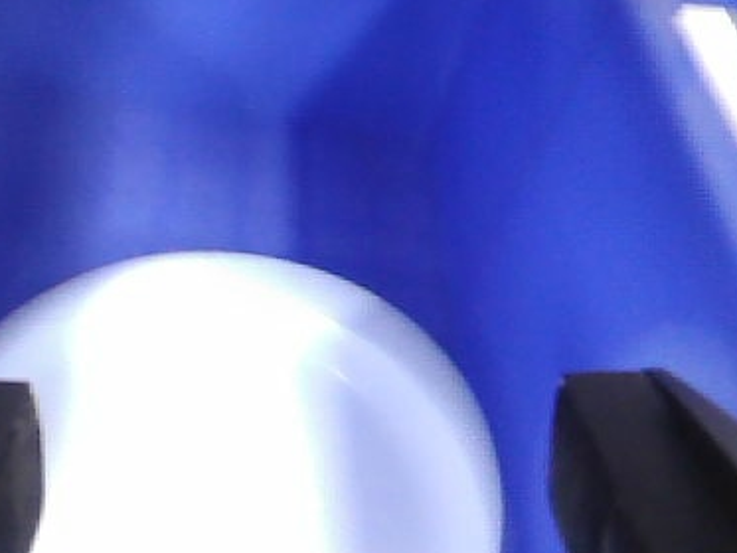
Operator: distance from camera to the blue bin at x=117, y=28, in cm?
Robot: 42.8 cm
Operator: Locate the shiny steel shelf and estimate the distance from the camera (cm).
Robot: Not found
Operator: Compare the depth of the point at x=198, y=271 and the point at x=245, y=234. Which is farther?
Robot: The point at x=245, y=234
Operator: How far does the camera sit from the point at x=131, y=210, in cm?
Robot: 41.9 cm
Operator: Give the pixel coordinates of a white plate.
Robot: x=253, y=490
